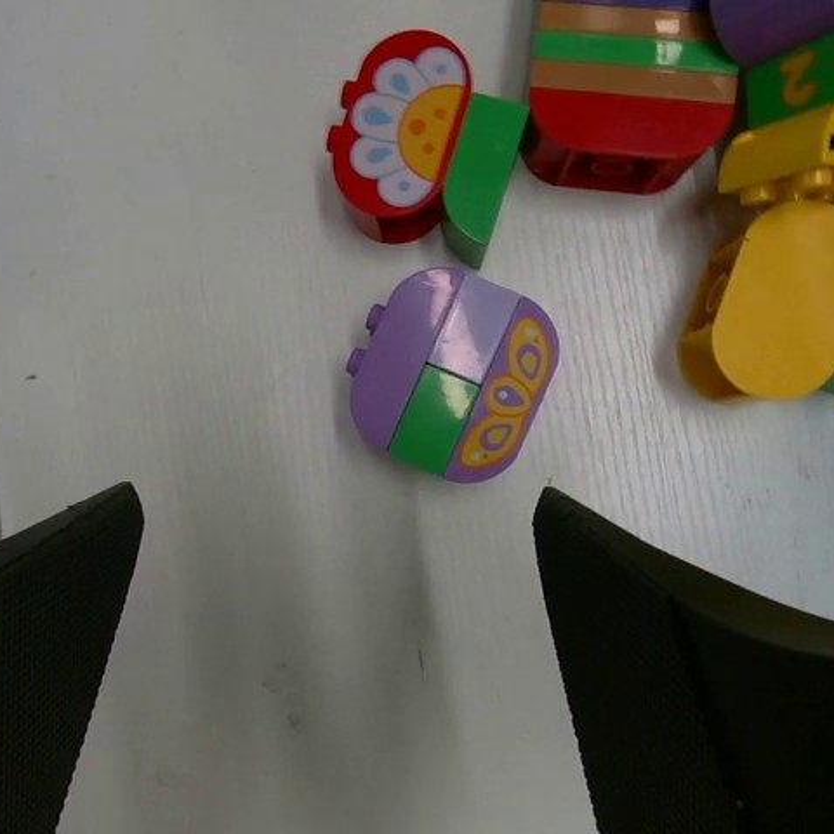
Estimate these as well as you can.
Input: Nudging the purple lego at pixel column 758, row 30 sideways with fingers on its right side in the camera's view: toward the gripper or away from the gripper?
Output: Toward the gripper.
Input: Would the purple lego at pixel column 758, row 30 appear on the right or left if this photo were shown unmirrored?
Output: Right.
Input: Suppose the planner mirrors the frame horizontally. Which side, right or left, holds the yellow block at pixel column 777, row 299?
Output: Left.
